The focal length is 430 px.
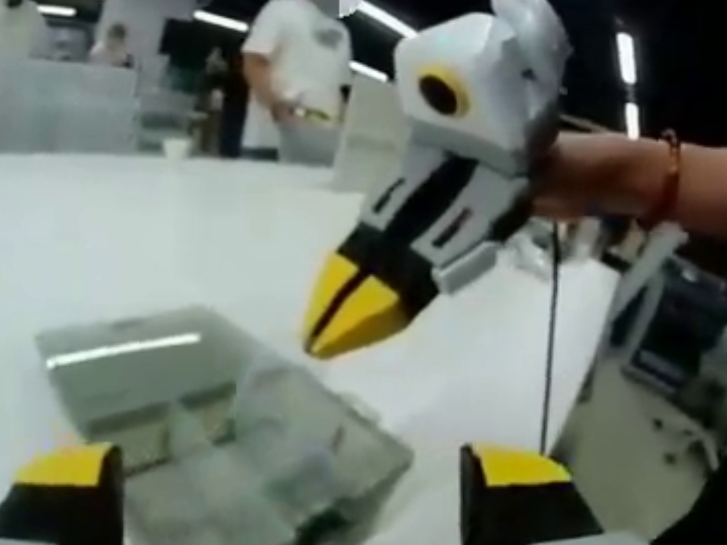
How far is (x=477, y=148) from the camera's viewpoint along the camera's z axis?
7.84 inches

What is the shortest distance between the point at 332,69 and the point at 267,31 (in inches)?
12.19

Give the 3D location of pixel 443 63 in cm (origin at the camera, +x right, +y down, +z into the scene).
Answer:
(3.8, -8.9, 16.9)

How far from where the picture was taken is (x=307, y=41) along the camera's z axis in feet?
4.989

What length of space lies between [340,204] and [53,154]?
32.95 inches

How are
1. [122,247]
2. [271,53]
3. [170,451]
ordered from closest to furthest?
[170,451], [122,247], [271,53]

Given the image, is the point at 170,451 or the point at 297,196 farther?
the point at 297,196

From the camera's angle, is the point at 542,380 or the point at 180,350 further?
the point at 542,380

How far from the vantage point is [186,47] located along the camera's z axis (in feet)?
10.803

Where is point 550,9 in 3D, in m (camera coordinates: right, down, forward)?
(0.092, -0.118, 0.158)

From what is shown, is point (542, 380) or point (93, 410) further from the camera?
point (542, 380)

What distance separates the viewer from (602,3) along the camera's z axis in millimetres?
2990

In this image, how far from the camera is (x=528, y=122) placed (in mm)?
175

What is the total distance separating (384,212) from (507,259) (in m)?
0.954

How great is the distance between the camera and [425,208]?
228 millimetres

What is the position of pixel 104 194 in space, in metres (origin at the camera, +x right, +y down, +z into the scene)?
(-0.475, -0.146, 0.680)

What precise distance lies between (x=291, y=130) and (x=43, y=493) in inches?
65.88

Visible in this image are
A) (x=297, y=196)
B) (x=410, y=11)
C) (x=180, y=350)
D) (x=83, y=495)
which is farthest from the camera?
(x=410, y=11)

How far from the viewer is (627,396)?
8.016 feet

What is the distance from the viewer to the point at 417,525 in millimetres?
253

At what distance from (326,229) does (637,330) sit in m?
2.855

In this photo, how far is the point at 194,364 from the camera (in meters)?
0.314

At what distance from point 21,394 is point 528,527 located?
0.319 meters
